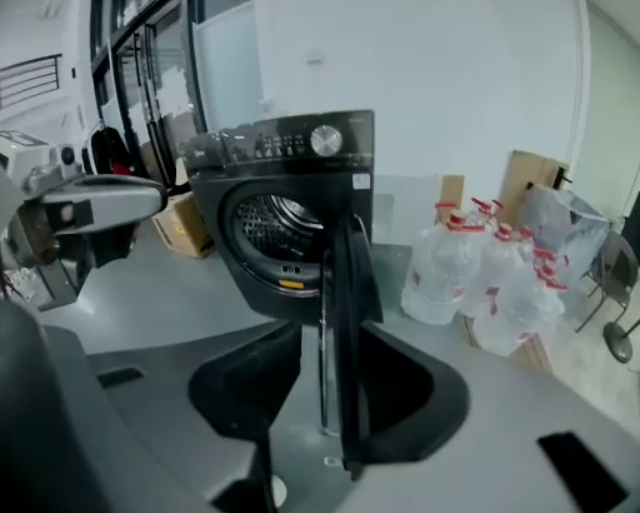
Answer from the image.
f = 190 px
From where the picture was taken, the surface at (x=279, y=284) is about 79.7 cm away.
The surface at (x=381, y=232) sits 127.1 cm from the camera.
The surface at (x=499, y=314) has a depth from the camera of 62.8 cm.
